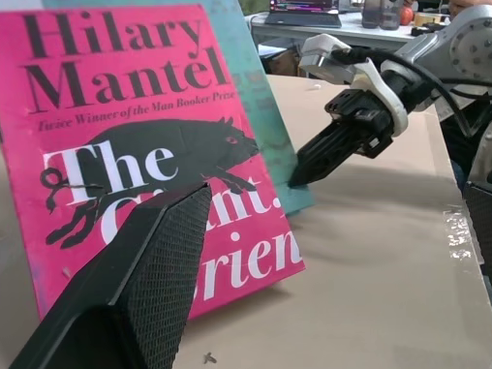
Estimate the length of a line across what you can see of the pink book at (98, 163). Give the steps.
Physical size ≈ 14.8 cm
Opposite edges: (11, 184), (249, 129)
Apparent size = √((249 − 11)² + (184 − 129)²) = 244 px
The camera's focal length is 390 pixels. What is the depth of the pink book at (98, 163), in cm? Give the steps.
Distance from the camera = focal length × physical size ÷ apparent size = 390 × 14.8 ÷ 244 = 23.7 cm
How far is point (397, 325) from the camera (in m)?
0.257
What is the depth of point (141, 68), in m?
0.263
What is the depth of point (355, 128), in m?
0.323
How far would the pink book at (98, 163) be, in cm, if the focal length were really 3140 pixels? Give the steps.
Distance from the camera = focal length × physical size ÷ apparent size = 3140 × 14.8 ÷ 244 = 190.5 cm
